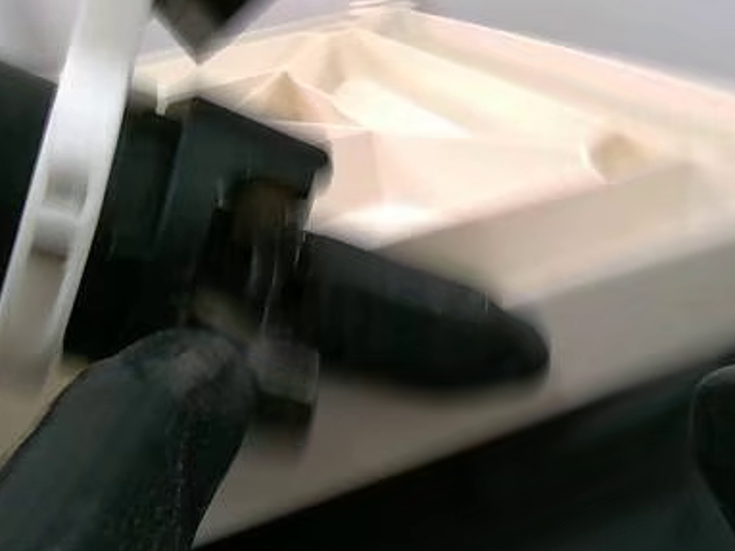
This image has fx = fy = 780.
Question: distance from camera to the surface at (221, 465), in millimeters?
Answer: Close to 90 mm.

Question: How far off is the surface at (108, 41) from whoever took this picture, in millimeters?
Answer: I'd estimate 126 mm.

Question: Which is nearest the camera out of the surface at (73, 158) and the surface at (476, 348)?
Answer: That would be the surface at (73, 158).

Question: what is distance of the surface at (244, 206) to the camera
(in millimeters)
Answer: I'd estimate 140 mm.

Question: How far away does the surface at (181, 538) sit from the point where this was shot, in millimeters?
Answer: It's roughly 78 mm from the lens.

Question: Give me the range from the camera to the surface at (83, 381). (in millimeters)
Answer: About 76 mm from the camera.

